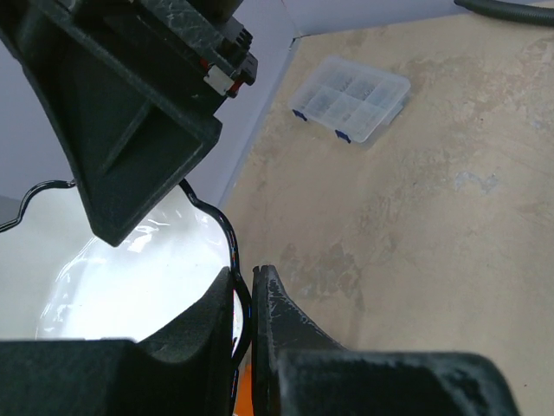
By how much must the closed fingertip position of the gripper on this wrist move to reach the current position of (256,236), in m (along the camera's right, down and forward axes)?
(-0.027, 0.025, 0.533)

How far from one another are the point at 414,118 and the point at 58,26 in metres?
0.61

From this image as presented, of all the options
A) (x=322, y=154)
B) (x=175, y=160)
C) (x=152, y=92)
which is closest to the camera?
(x=152, y=92)

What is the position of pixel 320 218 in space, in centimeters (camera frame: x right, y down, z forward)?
(7.4, 1.9, 63.3)

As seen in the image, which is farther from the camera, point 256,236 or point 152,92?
point 256,236

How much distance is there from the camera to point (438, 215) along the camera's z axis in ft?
1.77

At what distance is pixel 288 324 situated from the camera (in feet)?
0.29

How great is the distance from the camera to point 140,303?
0.598ft

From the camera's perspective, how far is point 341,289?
0.56 meters

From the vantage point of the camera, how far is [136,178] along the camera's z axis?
0.14m

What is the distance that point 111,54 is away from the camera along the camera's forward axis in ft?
0.35

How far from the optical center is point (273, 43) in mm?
869

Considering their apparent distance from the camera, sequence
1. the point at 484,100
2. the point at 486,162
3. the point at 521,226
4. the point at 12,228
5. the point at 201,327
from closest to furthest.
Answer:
the point at 201,327
the point at 12,228
the point at 521,226
the point at 486,162
the point at 484,100

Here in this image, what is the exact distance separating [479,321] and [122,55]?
49.0 centimetres

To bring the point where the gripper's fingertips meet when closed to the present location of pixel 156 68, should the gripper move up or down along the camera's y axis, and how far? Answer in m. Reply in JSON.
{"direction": "up", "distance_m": 0.072}

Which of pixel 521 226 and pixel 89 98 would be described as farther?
pixel 521 226

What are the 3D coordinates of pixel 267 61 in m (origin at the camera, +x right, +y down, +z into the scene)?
(-0.023, -0.336, 0.855)

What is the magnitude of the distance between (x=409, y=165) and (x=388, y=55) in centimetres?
26.6

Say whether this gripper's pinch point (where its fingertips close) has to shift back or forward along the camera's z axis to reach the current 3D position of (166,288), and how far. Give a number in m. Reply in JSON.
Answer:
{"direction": "forward", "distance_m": 0.029}

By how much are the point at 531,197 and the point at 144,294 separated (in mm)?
511

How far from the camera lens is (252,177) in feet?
2.48

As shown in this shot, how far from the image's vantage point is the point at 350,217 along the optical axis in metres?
0.61

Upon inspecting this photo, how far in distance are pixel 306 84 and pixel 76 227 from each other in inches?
25.05

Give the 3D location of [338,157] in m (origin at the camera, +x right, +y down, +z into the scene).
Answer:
(0.110, -0.091, 0.676)

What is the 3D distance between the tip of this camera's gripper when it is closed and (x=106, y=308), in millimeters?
90

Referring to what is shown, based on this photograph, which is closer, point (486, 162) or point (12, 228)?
point (12, 228)

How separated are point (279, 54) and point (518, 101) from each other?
52.7cm
